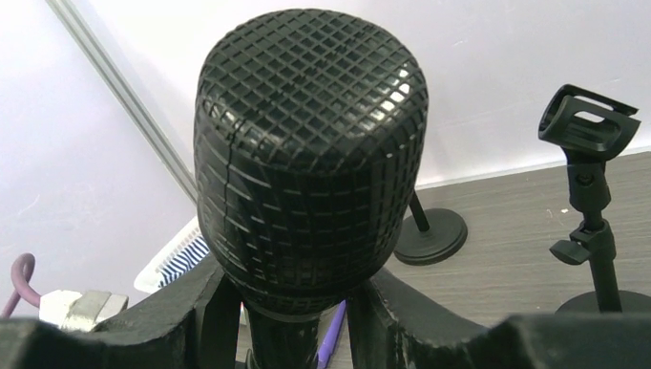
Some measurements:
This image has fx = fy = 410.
Query: Could you estimate how far the surface at (102, 306) is from the camera? Tell me briefly.
Result: It's roughly 20.2cm from the lens.
Query: Could you estimate how far the surface at (455, 259) is from the camera? Tell me briefly.
Result: It's roughly 55.1cm from the lens.
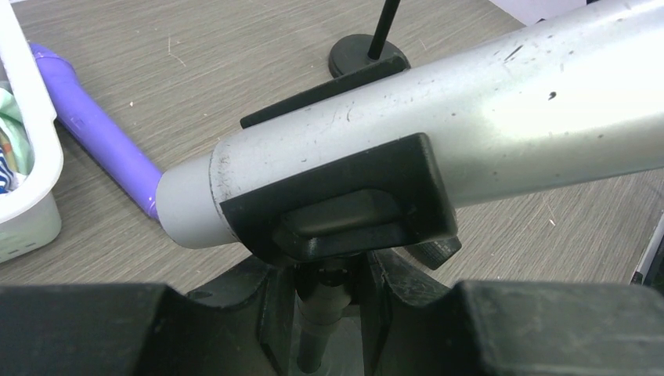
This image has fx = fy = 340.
Query: Could you estimate how far the surface at (89, 109) is from the camera? Tell me briefly.
Result: It's roughly 30.2cm from the lens.
Query: Could you estimate how far the surface at (432, 362) is from the camera? Tell me briefly.
Result: It's roughly 4.5cm from the lens.
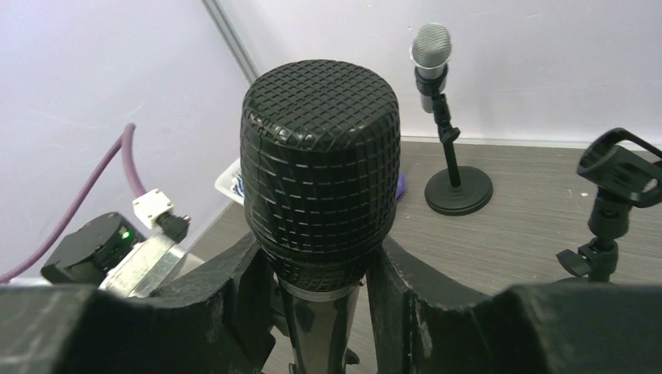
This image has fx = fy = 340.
Query: Could you estimate how far the surface at (80, 272) is from the camera? Tell me briefly.
Result: It's roughly 23.4cm from the lens.
Query: Could you estimate how far the surface at (265, 288) is from the camera? Tell me briefly.
Result: It's roughly 12.3cm from the lens.
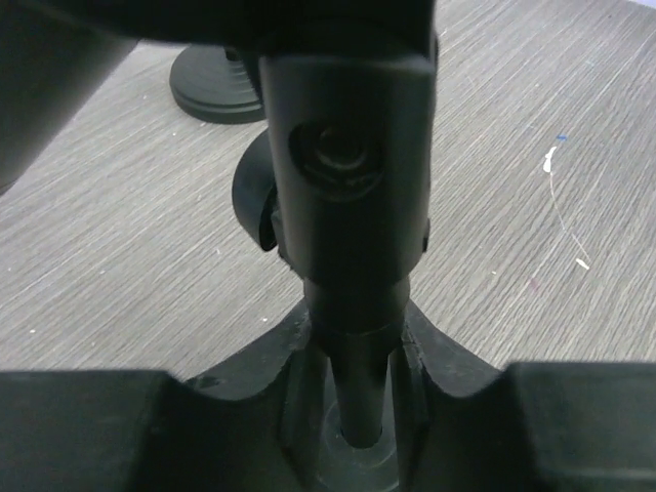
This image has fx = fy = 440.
Query: Could you estimate how far the surface at (277, 54) is from the camera? Tell me briefly.
Result: It's roughly 5.5cm from the lens.
Query: Could you estimate how far the surface at (414, 363) is from the camera? Tell me briefly.
Result: It's roughly 8.6cm from the lens.
